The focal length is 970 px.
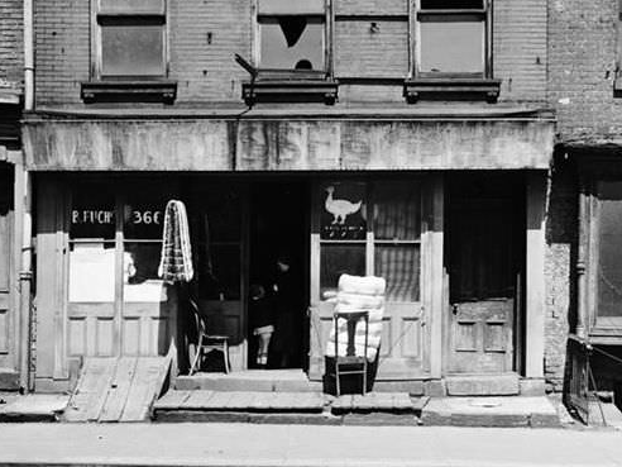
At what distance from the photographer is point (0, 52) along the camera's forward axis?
14.1 meters

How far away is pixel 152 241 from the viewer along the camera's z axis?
14.0 meters

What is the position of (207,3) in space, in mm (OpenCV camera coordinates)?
(-1458, -3259, 13880)

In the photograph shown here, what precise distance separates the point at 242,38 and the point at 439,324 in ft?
16.1

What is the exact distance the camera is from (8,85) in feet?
46.0

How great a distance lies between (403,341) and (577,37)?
4942 mm

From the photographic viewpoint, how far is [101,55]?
14086mm

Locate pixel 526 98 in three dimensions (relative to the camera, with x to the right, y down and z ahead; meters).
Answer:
(3.03, -1.90, 13.62)

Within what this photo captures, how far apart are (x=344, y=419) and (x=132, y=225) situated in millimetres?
4216

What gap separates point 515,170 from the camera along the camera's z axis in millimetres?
13346

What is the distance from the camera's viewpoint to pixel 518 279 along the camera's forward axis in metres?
14.0

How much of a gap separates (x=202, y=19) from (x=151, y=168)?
88.9 inches

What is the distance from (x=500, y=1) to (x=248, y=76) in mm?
3705

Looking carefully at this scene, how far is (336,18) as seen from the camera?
13774mm

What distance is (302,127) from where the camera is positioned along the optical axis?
1349 cm

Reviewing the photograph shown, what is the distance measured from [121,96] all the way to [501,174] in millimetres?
5538

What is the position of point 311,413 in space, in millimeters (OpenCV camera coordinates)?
(8, 2378, 12736)

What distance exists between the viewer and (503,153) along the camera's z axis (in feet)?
43.5
